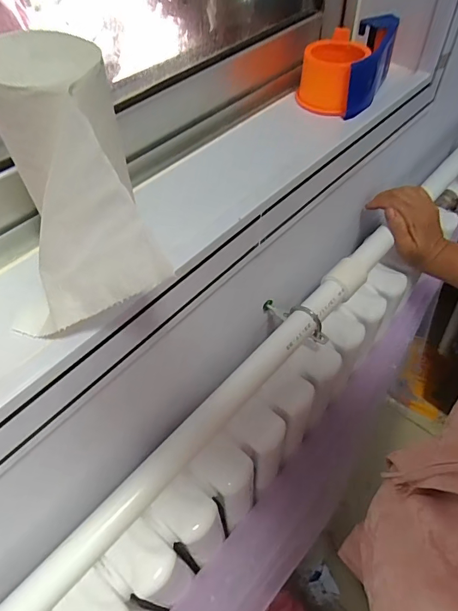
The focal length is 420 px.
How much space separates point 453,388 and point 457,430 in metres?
1.28

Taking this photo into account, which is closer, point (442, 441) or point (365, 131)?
point (442, 441)

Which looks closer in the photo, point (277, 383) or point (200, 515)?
point (200, 515)

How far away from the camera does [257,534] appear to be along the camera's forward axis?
0.58 metres

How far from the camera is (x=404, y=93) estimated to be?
50.6 cm

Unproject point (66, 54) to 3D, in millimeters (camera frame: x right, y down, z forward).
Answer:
(-92, -141, 236)

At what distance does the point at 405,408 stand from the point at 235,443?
1160 mm

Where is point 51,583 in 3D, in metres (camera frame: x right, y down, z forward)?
(-0.149, 0.233, 0.351)

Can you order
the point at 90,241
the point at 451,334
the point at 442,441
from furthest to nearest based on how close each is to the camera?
the point at 451,334 → the point at 442,441 → the point at 90,241

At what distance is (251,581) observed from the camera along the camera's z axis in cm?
54.6

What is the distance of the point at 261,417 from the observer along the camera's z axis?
494mm

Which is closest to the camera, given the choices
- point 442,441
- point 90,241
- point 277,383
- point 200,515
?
point 90,241

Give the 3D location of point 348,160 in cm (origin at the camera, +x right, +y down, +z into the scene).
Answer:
(13.8, -16.7, 48.2)

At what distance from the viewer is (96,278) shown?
25.6 centimetres

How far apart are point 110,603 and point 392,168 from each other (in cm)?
64.5

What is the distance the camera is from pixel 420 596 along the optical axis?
0.26 m

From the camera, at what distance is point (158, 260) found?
243 millimetres

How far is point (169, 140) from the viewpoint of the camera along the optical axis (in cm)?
42.7

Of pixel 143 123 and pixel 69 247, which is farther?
pixel 143 123

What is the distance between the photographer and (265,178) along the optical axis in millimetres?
440

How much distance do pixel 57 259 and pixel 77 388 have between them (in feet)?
0.35

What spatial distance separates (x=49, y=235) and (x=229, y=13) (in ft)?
1.80

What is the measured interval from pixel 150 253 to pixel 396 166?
1.746 ft
